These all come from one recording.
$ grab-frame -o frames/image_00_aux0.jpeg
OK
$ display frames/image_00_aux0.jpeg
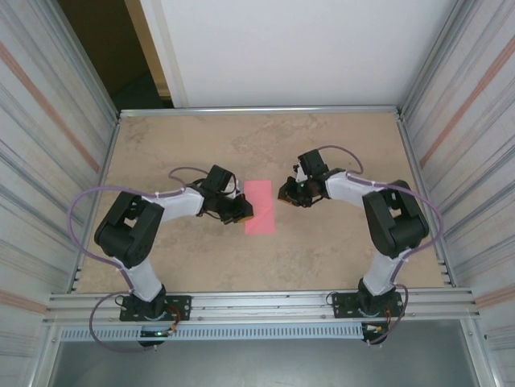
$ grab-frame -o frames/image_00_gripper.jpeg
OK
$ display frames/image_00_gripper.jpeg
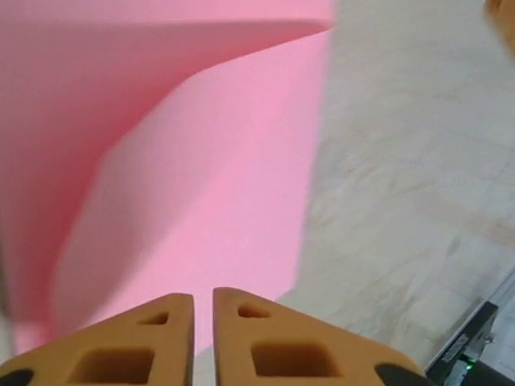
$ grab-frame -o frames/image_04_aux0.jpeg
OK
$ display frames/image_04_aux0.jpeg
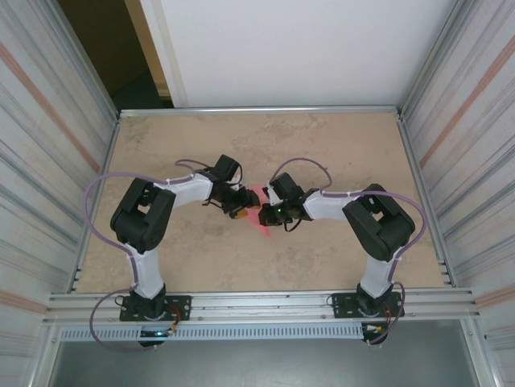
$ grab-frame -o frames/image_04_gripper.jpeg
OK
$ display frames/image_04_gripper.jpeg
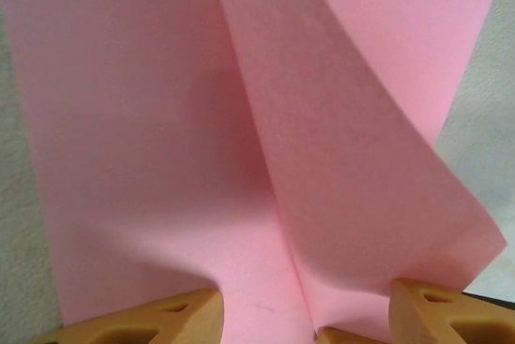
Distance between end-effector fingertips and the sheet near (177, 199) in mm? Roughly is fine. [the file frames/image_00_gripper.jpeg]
30 millimeters.
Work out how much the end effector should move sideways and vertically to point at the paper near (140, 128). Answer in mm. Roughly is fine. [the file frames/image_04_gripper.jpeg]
Left by 27 millimeters / up by 50 millimeters.
